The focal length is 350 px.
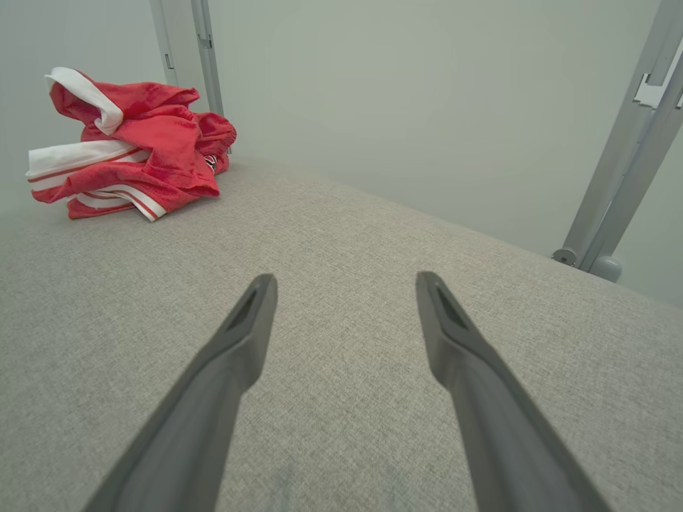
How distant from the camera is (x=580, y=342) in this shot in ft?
0.716

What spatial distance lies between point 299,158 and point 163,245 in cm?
56.8

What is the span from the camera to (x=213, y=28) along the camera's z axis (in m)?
0.842

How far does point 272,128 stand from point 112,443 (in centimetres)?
79.1

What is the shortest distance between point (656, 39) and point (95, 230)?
2.091ft

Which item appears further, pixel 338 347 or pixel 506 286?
pixel 506 286

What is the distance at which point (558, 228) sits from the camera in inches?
20.74

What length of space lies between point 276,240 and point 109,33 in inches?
30.30

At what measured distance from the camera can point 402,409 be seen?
0.176 m

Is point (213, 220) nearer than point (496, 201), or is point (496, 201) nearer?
point (213, 220)

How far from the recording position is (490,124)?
0.533m

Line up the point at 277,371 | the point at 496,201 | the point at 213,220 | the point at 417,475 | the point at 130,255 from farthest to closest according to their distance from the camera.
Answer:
the point at 496,201 → the point at 213,220 → the point at 130,255 → the point at 277,371 → the point at 417,475

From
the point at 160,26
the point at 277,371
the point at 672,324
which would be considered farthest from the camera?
the point at 160,26

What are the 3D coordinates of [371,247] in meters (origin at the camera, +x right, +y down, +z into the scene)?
(0.025, -0.007, 0.297)

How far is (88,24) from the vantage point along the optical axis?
0.693 metres

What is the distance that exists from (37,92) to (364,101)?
2.173 feet

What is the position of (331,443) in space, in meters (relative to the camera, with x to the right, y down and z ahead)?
(-0.004, 0.087, 0.162)

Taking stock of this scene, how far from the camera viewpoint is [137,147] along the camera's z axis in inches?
13.63

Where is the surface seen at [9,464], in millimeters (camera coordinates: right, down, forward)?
(-155, 98, 153)

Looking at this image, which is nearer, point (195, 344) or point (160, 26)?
point (195, 344)

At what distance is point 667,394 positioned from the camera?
0.189m

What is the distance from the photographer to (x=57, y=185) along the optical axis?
0.315m

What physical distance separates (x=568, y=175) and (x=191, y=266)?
0.500 m
